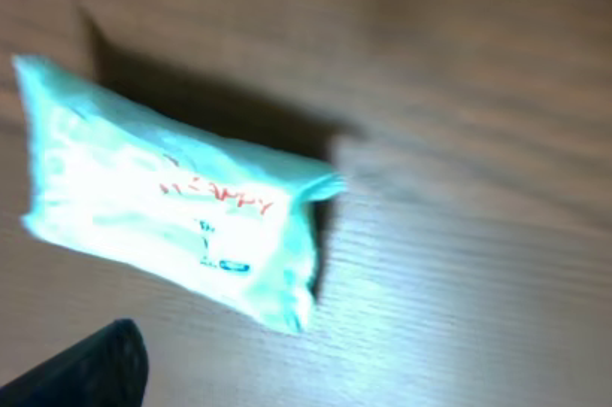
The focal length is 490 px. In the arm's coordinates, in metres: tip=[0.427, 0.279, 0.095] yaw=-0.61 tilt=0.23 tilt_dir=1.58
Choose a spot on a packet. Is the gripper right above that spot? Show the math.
Packet: pixel (170, 207)
Where the gripper would land: (408, 204)
Error right in the picture ≈ -0.082 m
Error up in the picture ≈ 0.004 m
Picture right, in the arm's axes = (cos(yaw), sin(yaw)) = (cos(-0.61), sin(-0.61)) = (0.820, -0.573)
Picture up, in the arm's axes = (-sin(yaw), cos(yaw)) = (0.573, 0.820)
Move = error right × picture right + error up × picture up = -0.082 × (0.820, -0.573) + 0.004 × (0.573, 0.820) = (-0.065, 0.050) m
Target = tip + move = (0.427, 0.279) + (-0.065, 0.050) = (0.362, 0.329) m
Length of the move = √((-0.065)² + 0.050²) = 0.082 m
Lined up (within 0.02 m)? 0.082 ≥ 0.02, so no
